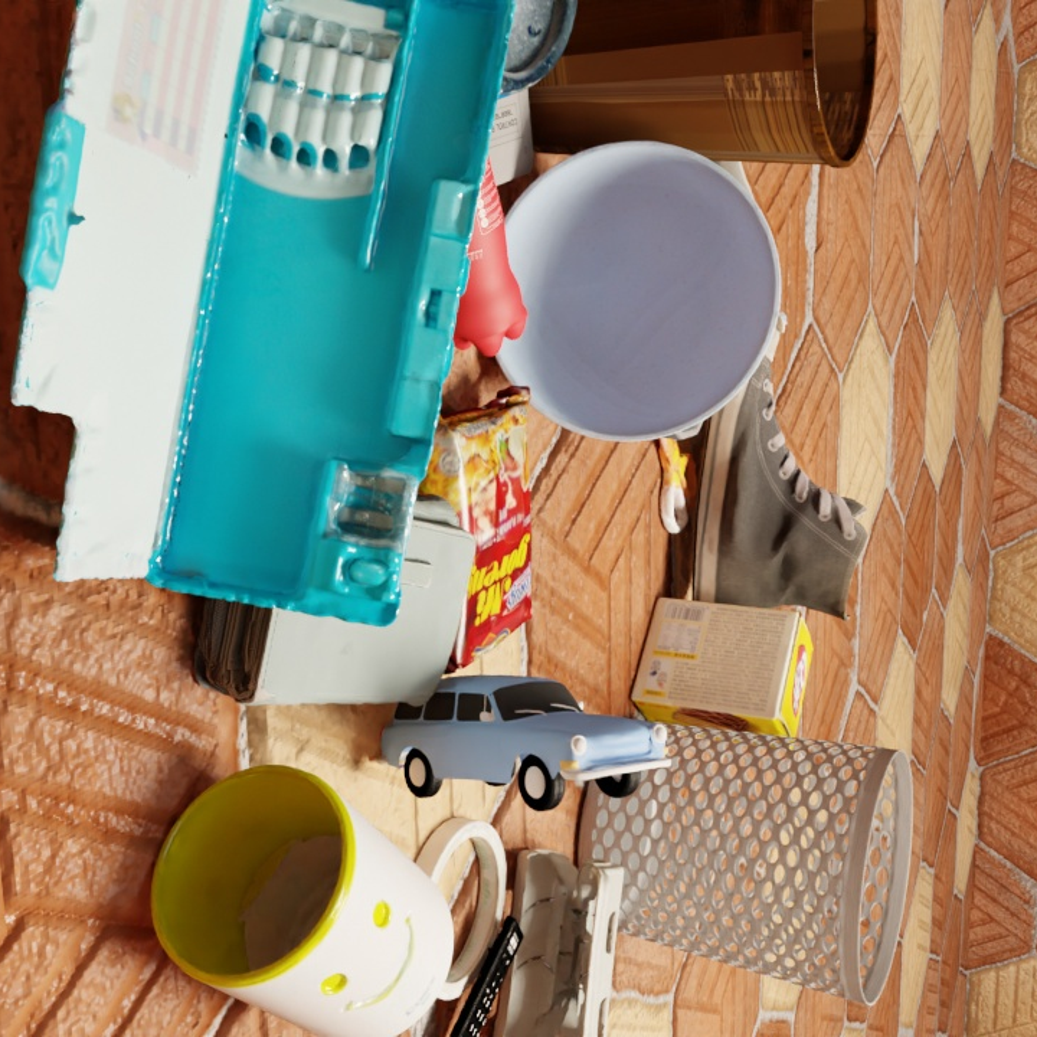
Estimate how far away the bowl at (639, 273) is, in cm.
70.0
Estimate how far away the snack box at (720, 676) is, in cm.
92.8
